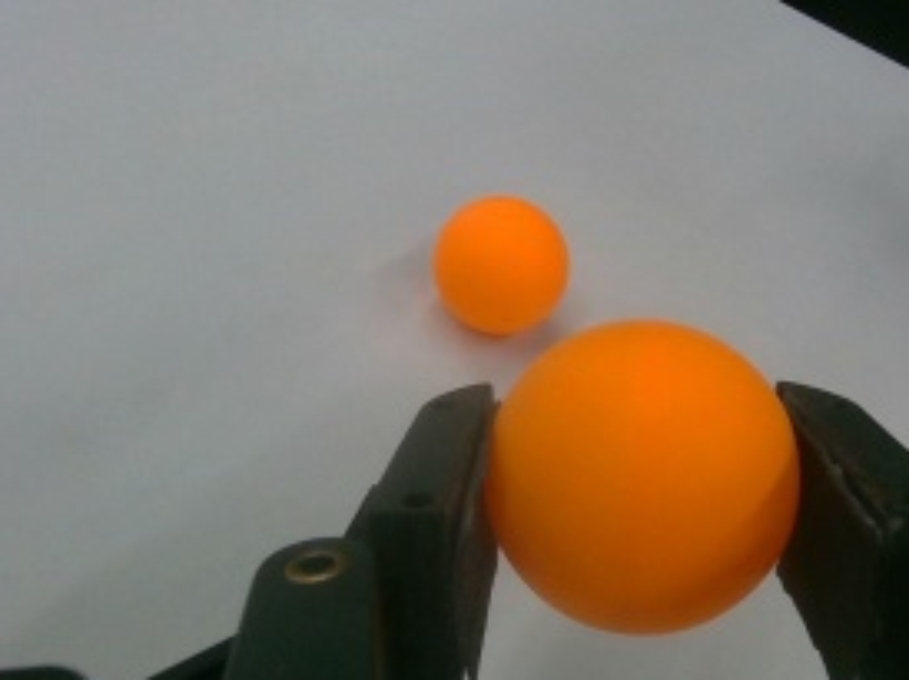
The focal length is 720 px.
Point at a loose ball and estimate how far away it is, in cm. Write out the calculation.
Position in the image: (502, 263)
Opposite edges: (500, 197), (500, 336)
Size in the image = 336 − 197 = 139 px
Physical size ≈ 3.9 cm
Depth = focal length × physical size ÷ size in the image = 720 × 3.9 ÷ 139 = 20.2 cm
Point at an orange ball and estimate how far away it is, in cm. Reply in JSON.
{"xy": [641, 479], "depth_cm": 6.8}
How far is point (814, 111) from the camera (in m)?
0.382
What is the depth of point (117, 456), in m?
0.169
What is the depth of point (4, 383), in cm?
17.3
